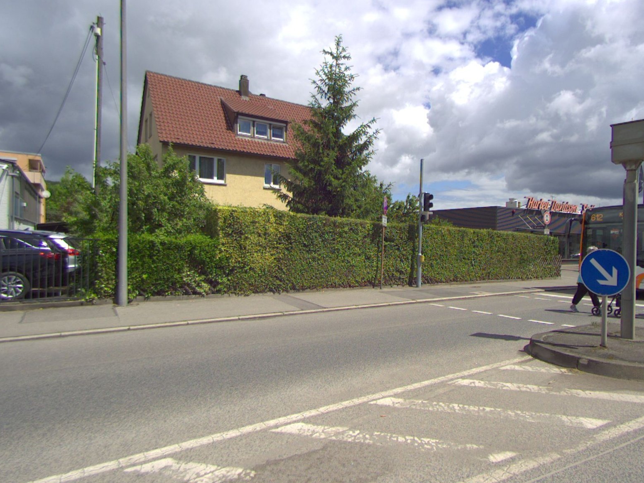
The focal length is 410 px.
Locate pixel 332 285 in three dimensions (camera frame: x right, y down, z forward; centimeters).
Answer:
(32, 128, 1231)

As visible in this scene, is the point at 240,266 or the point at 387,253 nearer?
the point at 240,266

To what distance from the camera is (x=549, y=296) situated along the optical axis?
11.9 m

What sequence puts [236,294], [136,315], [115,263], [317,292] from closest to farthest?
1. [136,315]
2. [115,263]
3. [236,294]
4. [317,292]

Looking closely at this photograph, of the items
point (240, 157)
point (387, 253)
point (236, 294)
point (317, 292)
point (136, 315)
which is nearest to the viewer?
point (136, 315)

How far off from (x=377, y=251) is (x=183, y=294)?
6.16 meters

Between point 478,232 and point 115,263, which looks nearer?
point 115,263

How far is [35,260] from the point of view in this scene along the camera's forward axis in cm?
892

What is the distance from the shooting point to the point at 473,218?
3165 centimetres

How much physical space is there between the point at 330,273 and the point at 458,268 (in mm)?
5918

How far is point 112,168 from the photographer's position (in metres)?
10.4

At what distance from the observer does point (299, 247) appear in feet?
37.8

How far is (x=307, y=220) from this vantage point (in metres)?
11.6

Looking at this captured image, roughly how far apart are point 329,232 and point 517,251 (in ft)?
32.4

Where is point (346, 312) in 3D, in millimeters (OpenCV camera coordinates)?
(536, 1487, 8932)

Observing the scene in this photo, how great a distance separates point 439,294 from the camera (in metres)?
11.8

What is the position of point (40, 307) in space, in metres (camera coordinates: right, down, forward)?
(-5.57, 1.27, 8.25)

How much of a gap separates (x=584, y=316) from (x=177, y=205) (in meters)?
9.74

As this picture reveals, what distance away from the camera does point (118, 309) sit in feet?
27.5

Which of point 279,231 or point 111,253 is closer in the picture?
point 111,253

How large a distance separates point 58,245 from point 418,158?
10.6m

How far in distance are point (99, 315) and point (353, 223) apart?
734cm

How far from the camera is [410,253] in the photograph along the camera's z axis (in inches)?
553
